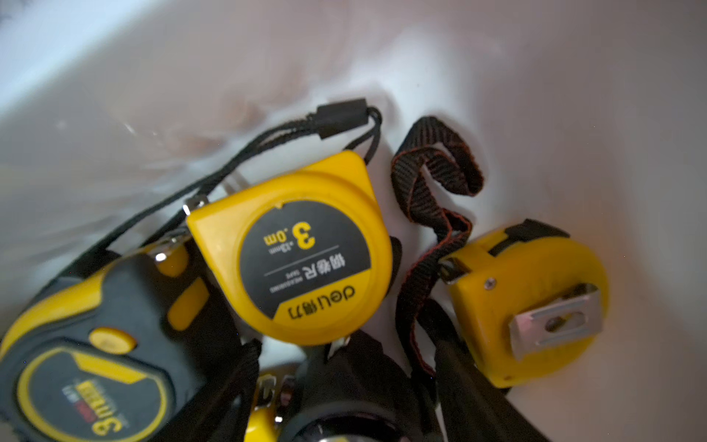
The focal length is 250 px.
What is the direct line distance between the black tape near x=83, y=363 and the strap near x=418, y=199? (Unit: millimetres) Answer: approx. 121 mm
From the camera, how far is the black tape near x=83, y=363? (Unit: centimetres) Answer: approx. 7.4 cm
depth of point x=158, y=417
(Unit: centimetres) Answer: approx. 7.9 cm
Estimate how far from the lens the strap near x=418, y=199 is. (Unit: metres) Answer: approx. 0.102 m
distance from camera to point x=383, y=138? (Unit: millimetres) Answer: approx. 97 mm
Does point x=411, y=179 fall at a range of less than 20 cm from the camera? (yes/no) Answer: yes
